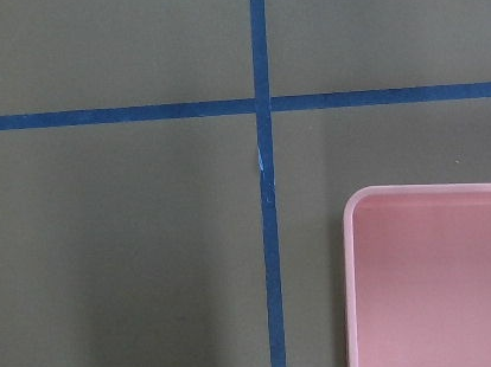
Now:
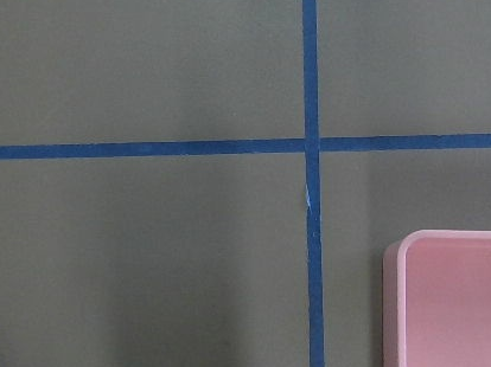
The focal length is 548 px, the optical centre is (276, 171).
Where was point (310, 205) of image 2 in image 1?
[263, 169]
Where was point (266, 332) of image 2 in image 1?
[222, 304]
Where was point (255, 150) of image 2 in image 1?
[202, 113]
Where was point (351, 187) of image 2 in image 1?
[306, 148]
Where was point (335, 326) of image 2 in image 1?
[294, 295]
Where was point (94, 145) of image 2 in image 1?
[29, 115]
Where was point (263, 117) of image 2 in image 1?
[210, 77]
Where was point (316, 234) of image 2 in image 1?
[270, 200]
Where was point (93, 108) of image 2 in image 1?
[26, 75]
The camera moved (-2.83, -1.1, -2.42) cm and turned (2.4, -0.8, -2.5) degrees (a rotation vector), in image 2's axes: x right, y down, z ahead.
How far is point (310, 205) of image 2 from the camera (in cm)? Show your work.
In image 1: (263, 169)
Lens distortion: small
With the camera's turn undone = (263, 169) rotated by (-2.4, 0.8, 2.5) degrees = (270, 192)
Parallax in x = 270 − 310 = -40 px
Pixels from centre = 270 − 276 = -6 px
Depth = (focal length × move right − pixels from centre × move ahead) / parallax = (548 × (-2.83) − (-6) × (-2.42)) / (-40) = (-1550.84 − 14.52) / (-40) = -1565.36 / (-40) = 39.1 cm
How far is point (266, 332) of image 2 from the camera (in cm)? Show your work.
In image 1: (222, 304)
Lens distortion: small
With the camera's turn undone = (222, 304) rotated by (-2.4, 0.8, 2.5) degrees = (223, 326)
Parallax in x = 223 − 266 = -43 px
Pixels from centre = 223 − 276 = -53 px
Depth = (focal length × move right − pixels from centre × move ahead) / parallax = (548 × (-2.83) − (-53) × (-2.42)) / (-43) = (-1550.84 − 128.26) / (-43) = -1679.1 / (-43) = 39.0 cm
